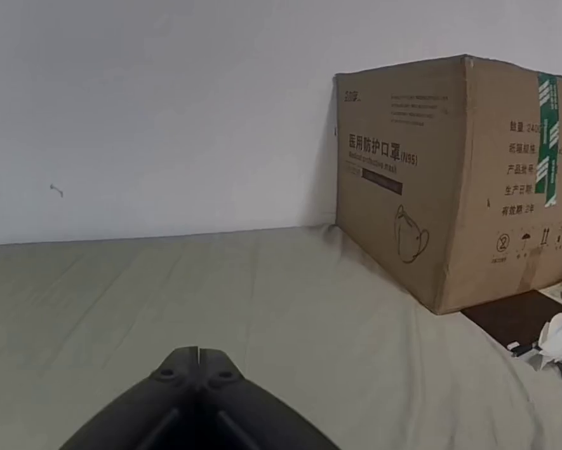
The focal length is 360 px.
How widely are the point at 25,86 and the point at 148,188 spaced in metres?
0.52

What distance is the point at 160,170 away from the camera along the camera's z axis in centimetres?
106.1

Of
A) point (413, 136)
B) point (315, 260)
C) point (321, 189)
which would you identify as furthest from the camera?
point (321, 189)

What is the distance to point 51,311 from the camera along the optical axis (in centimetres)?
62.6

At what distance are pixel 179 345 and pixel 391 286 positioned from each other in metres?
0.49

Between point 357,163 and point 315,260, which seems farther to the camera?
point 357,163

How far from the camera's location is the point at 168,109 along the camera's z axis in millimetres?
1010

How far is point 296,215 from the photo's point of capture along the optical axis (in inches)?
48.29

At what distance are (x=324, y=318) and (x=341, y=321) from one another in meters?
0.03

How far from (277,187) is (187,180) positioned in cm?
29.1

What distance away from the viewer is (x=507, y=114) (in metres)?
0.60

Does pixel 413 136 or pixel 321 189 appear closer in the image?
pixel 413 136

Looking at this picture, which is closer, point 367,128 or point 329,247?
point 367,128

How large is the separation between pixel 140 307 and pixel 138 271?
0.609 ft

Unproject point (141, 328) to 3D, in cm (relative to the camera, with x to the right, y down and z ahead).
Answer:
(-25.1, 19.6, 61.9)

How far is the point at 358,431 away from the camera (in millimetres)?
427

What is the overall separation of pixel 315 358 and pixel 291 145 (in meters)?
0.74

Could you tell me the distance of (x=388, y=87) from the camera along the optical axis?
2.699 ft

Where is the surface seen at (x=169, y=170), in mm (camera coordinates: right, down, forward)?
(-340, -168, 1068)

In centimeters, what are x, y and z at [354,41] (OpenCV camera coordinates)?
(26.5, -58.9, 108.9)

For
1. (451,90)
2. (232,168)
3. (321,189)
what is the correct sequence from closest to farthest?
(451,90) → (232,168) → (321,189)

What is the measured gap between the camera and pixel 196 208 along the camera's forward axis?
112.8 cm

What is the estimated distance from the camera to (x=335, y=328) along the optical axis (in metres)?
0.66
